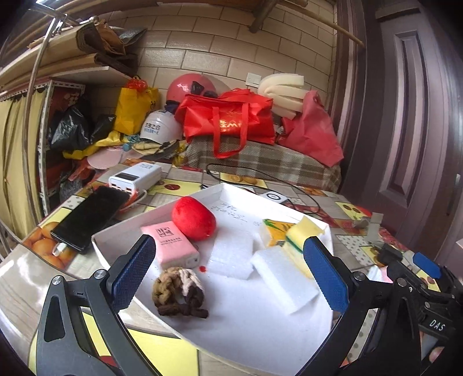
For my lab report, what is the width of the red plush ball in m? 0.044 m
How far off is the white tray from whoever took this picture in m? 0.131 m
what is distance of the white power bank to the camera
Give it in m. 0.339 m
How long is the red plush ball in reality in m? 0.062 m
